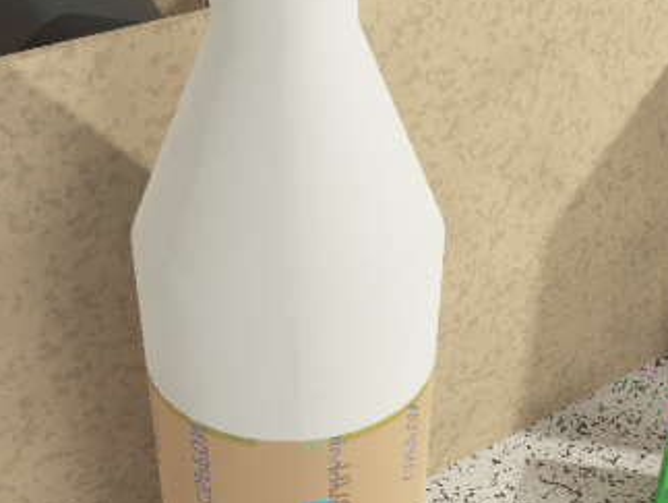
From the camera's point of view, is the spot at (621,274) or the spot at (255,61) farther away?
the spot at (621,274)
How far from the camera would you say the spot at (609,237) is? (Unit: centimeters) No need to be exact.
45 cm
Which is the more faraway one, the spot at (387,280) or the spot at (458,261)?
the spot at (458,261)
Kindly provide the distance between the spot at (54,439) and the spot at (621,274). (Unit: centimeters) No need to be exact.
26 cm
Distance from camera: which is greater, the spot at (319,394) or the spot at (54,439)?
the spot at (54,439)
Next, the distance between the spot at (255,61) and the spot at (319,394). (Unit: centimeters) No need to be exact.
8 cm
